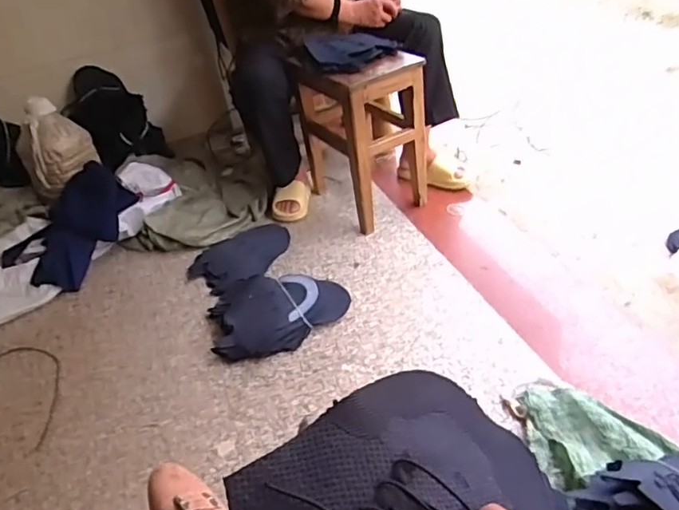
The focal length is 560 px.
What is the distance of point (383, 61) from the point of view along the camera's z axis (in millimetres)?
1393

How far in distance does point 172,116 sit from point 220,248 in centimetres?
95.7

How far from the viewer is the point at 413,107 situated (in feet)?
4.64

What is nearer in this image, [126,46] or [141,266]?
[141,266]

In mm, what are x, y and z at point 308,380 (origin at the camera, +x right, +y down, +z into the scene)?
(-63, 252, 1120)

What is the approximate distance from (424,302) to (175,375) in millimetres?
569

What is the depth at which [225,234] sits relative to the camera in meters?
1.54

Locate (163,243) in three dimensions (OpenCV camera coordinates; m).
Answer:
(-0.486, -0.033, 1.534)

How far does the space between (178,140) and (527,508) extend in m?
2.09

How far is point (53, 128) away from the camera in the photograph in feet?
5.11

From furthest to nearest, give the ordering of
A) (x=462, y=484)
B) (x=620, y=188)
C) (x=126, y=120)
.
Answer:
(x=126, y=120) > (x=620, y=188) > (x=462, y=484)

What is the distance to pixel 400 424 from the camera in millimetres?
376

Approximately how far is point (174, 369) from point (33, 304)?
49.5cm

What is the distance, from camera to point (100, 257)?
158.5 centimetres

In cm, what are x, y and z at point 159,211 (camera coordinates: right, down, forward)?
(-50.9, -12.4, 156.9)

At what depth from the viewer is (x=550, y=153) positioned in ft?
6.13

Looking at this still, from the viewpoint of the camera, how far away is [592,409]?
3.151ft

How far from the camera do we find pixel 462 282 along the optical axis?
1293 mm

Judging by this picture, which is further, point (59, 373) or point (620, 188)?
point (620, 188)

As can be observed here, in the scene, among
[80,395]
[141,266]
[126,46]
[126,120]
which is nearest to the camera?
[80,395]

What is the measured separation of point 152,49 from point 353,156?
1250 mm

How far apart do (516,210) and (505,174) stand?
0.715 feet

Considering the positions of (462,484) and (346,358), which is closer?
(462,484)
